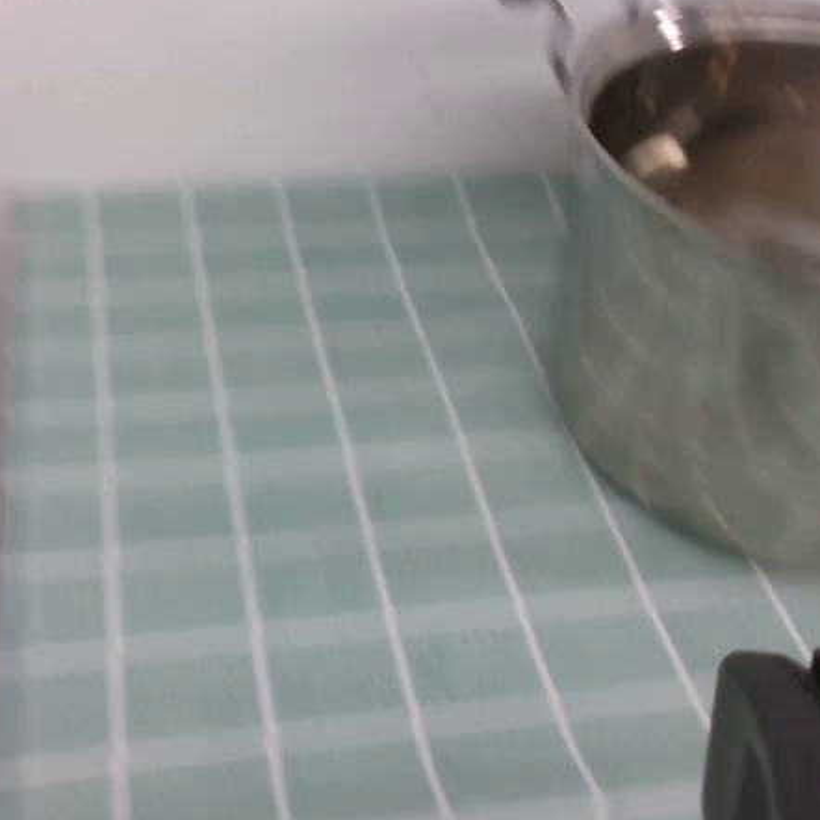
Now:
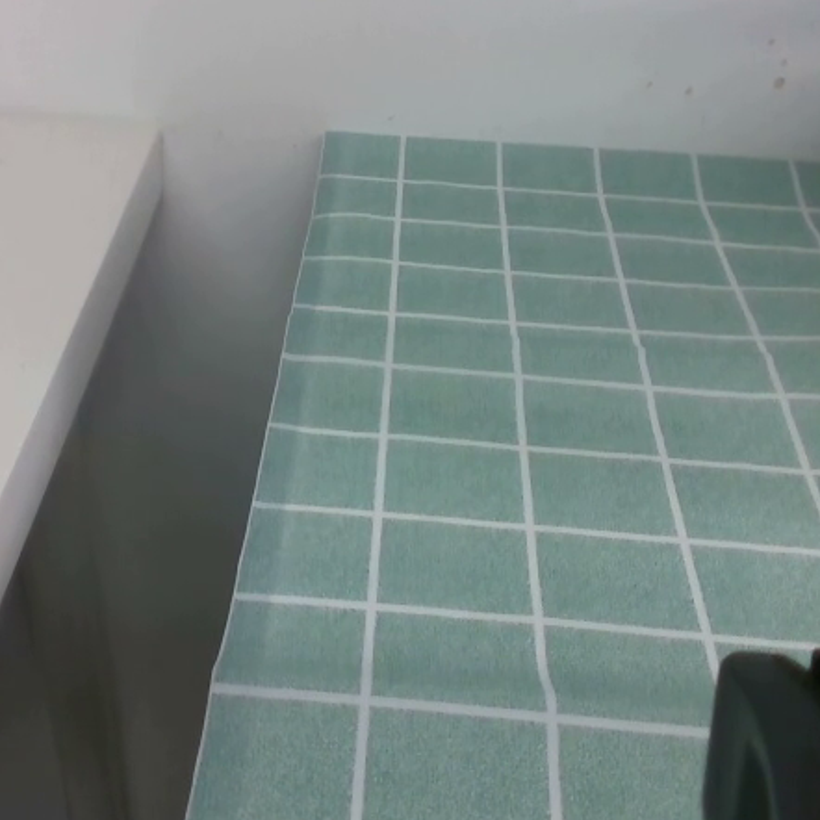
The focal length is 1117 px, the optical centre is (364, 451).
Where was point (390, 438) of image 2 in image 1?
[115, 554]
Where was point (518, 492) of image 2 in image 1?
[240, 595]
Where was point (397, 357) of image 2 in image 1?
[112, 455]
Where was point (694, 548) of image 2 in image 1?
[400, 624]
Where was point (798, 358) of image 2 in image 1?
[473, 394]
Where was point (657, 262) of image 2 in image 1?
[347, 306]
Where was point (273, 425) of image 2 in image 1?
[2, 568]
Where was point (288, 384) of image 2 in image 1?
[8, 511]
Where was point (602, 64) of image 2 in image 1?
[270, 104]
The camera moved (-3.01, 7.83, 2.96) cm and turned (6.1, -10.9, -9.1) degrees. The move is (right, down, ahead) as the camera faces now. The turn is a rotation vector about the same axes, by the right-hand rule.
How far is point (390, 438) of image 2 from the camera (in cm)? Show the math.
Match in image 1: (115, 554)
Lens distortion: small
Corrected for the turn = (115, 554) rotated by (-6.1, 10.9, 9.1) degrees = (307, 647)
Parallax in y = 647 - 438 = 209 px
Pixels from centre = 647 - 451 = 196 px
Depth = (focal length · move down - pixels from centre · move ahead) / parallax = (1117 · 7.83 - 196 · 2.96) / 209 = (8746.11 - 580.16) / 209 = 8165.95 / 209 = 39.1 cm
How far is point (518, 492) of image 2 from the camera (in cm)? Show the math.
Match in image 1: (240, 595)
Lens distortion: small
Corrected for the turn = (240, 595) rotated by (-6.1, 10.9, 9.1) degrees = (421, 712)
Parallax in y = 712 - 492 = 220 px
Pixels from centre = 712 - 451 = 261 px
Depth = (focal length · move down - pixels from centre · move ahead) / parallax = (1117 · 7.83 - 261 · 2.96) / 220 = (8746.11 - 772.56) / 220 = 7973.55 / 220 = 36.2 cm
